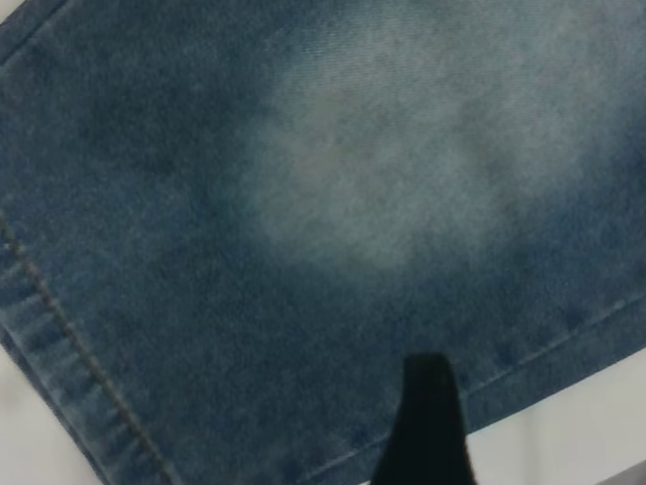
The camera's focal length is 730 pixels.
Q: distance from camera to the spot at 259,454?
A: 9.3 inches
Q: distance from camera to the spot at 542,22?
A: 8.8 inches
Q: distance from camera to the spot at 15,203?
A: 8.8 inches
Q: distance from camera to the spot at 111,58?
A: 8.7 inches
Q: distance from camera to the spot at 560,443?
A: 9.8 inches
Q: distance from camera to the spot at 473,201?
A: 9.3 inches
